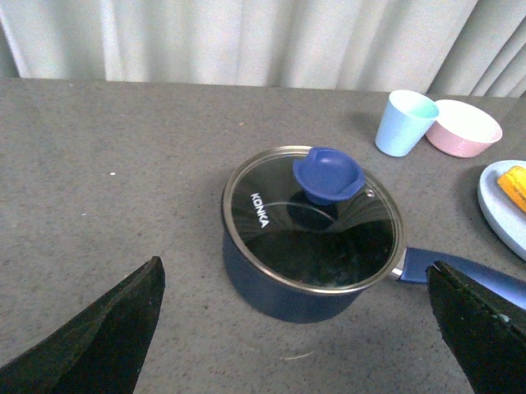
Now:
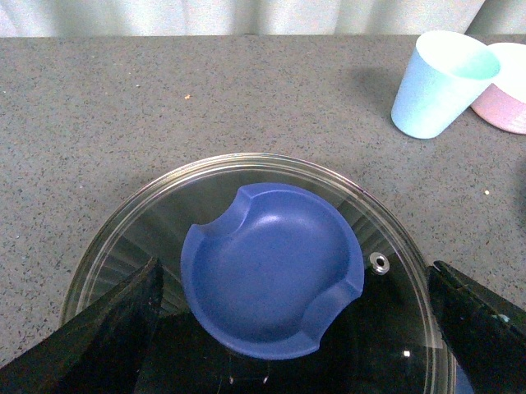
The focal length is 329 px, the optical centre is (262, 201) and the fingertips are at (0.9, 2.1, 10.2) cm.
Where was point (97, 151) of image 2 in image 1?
[188, 153]
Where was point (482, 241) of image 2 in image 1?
[433, 216]
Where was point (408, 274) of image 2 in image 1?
[385, 206]
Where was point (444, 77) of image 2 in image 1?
[405, 116]
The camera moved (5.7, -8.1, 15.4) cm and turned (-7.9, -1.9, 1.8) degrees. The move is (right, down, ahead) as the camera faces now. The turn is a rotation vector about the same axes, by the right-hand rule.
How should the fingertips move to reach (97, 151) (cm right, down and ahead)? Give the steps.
In image 1: (188, 153)
Lens distortion: small
Without the rotation = (188, 153) rotated by (7.9, 1.9, -1.8) degrees = (195, 108)
Shift in x = 195 - 97 = 98 px
Pixels from centre = 195 - 262 = -67 px
Depth = (focal length * move right - pixels from centre * move ahead) / shift = (329 * 5.7 - (-67) * 15.4) / 98 = (1875.3 - (-1031.8)) / 98 = 2907.1 / 98 = 29.7 cm
Right of the camera = (x - centre x) * depth / focal length = (97 - 262) * 29.7 / 329 = -14.9 cm
Down from the camera = (y - centre y) * depth / focal length = (151 - 201) * 29.7 / 329 = -4.5 cm
Offset = (right, down, depth) - fingertips = (-14.9, -4.5, 29.7) - (0.9, 2.1, 10.2) = (-15.8, -6.6, 19.5) cm
Between the fingers? no
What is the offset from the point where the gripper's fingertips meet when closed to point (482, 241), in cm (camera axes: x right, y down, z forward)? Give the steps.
In image 1: (433, 216)
Lens distortion: small
Without the rotation = (433, 216) rotated by (7.9, 1.9, -1.8) degrees = (448, 165)
Shift in y = 165 - 241 = -76 px
Pixels from centre = 165 - 201 = -36 px
Depth = (focal length * move down - pixels from centre * move ahead) / shift = (329 * (-8.1) - (-36) * 15.4) / (-76) = (-2664.9 - (-554.4)) / (-76) = -2110.5 / (-76) = 27.8 cm
Right of the camera: about 18.8 cm
Down from the camera: about 3.4 cm
Offset = (right, down, depth) - fingertips = (18.8, 3.4, 27.8) - (0.9, 2.1, 10.2) = (17.9, 1.3, 17.6) cm
Between the fingers? no
